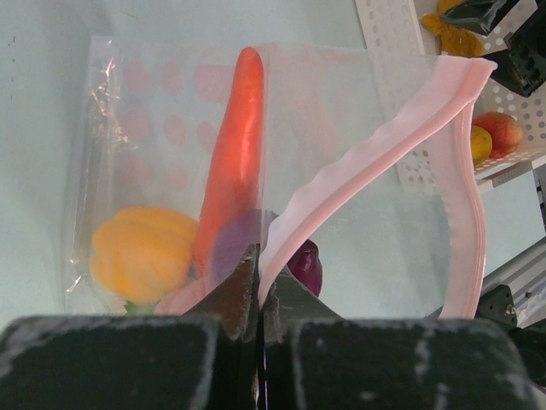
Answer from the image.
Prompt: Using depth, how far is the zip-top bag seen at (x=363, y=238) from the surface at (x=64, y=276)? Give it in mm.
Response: 317 mm

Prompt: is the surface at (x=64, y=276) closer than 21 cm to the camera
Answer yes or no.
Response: no

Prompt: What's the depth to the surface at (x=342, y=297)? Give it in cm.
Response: 42.9 cm

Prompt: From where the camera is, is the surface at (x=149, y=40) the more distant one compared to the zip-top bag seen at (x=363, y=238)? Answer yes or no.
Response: no

